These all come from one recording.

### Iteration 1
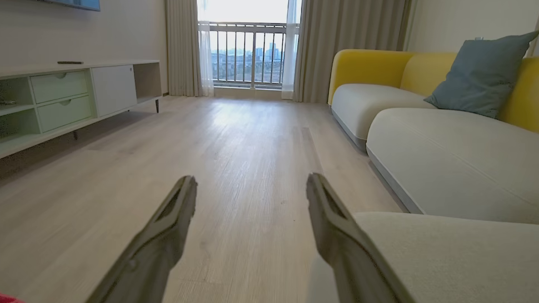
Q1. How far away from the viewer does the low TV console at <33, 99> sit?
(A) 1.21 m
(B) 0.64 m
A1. A

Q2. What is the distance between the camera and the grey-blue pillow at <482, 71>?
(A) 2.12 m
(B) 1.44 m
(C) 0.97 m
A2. B

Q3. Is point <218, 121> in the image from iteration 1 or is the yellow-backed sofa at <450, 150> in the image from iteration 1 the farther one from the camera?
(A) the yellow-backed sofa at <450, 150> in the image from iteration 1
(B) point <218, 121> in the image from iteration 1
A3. B

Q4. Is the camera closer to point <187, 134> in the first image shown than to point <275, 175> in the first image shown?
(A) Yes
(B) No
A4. B


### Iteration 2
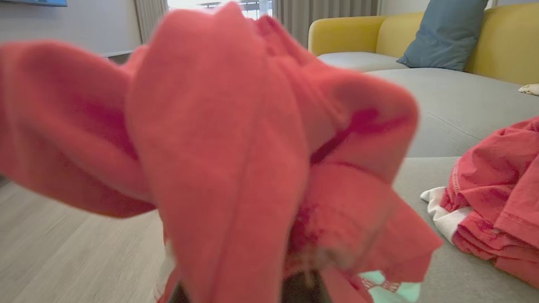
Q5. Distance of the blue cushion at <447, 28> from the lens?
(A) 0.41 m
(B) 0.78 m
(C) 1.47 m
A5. C

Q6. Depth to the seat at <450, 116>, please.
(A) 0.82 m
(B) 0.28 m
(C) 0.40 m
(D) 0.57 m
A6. A

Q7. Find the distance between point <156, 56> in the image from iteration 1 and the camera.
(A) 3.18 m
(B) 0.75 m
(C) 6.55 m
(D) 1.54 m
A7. A


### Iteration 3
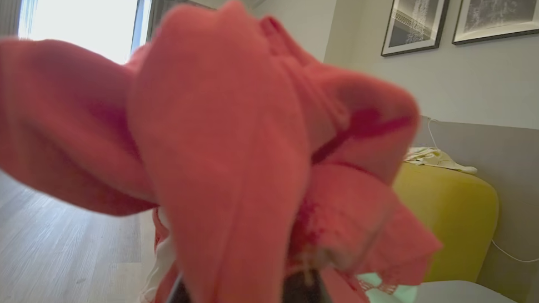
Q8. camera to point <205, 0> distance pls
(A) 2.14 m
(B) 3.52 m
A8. B

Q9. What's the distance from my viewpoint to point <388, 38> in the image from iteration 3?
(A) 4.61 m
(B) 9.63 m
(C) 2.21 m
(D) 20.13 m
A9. C


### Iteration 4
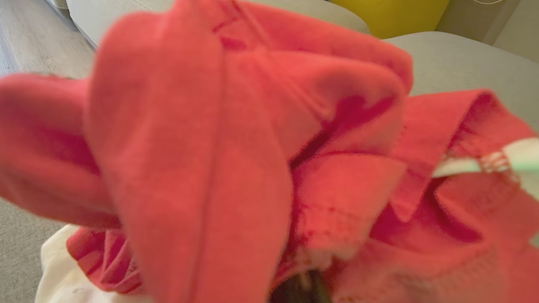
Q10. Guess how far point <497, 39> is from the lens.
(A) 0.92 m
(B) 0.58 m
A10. A


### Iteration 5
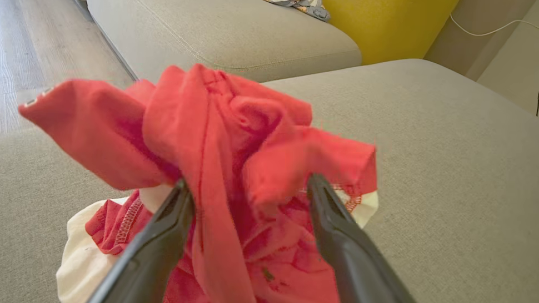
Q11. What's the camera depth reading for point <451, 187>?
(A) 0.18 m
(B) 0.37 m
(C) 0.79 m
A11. B

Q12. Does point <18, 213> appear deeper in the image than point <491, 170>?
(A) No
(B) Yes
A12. A


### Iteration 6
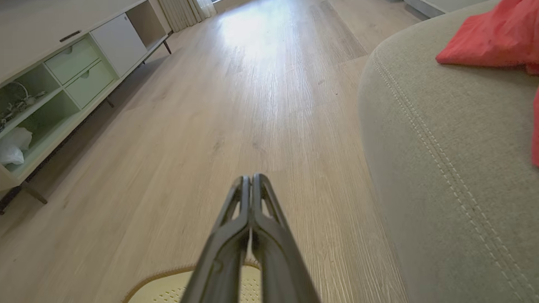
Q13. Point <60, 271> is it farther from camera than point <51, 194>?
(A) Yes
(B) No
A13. B

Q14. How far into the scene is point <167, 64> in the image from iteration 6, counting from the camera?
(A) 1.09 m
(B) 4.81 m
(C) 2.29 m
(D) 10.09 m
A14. C

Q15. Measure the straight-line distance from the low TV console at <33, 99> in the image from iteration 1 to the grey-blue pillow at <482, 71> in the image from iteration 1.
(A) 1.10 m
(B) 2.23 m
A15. B

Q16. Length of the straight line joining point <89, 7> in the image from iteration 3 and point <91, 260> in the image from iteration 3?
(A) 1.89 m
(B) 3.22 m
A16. B

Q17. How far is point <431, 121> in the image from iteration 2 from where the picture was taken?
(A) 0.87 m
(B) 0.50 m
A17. A

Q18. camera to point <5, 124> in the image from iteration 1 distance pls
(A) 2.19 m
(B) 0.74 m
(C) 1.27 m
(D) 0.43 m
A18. C

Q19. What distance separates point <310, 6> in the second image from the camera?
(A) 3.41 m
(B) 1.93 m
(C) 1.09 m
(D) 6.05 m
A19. A

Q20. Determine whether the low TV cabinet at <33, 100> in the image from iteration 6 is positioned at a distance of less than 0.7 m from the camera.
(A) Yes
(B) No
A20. B

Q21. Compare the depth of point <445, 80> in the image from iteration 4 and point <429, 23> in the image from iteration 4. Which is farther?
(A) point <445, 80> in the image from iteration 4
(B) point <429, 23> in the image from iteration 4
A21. B

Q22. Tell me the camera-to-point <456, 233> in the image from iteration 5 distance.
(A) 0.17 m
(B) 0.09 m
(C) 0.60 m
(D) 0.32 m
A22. D

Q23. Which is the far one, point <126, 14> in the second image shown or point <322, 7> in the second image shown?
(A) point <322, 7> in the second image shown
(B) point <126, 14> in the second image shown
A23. A

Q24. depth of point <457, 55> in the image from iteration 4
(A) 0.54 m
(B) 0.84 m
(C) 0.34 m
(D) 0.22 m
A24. A

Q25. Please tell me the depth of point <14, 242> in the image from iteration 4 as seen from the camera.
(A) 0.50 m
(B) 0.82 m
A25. A

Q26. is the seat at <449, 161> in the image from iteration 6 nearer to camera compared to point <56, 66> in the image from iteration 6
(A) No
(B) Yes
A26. B

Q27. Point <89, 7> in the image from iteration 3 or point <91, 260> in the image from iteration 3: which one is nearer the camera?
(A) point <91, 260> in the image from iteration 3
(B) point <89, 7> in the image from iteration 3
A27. A

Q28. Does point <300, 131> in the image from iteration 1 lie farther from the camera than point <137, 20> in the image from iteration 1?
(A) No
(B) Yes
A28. A

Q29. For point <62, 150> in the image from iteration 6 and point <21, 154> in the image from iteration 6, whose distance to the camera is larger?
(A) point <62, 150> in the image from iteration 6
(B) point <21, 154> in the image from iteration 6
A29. A

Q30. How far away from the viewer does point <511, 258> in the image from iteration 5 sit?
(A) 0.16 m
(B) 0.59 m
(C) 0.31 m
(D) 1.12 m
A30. C

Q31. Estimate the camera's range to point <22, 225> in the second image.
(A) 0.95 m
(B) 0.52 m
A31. A

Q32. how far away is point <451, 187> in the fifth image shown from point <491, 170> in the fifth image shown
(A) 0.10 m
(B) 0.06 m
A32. A

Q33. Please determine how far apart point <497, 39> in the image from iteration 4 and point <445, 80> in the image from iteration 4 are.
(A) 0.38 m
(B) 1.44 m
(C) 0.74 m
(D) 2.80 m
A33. C

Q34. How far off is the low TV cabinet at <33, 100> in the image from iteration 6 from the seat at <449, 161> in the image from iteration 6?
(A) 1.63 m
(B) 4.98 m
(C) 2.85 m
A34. A

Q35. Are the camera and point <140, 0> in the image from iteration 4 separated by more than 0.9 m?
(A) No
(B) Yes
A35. A

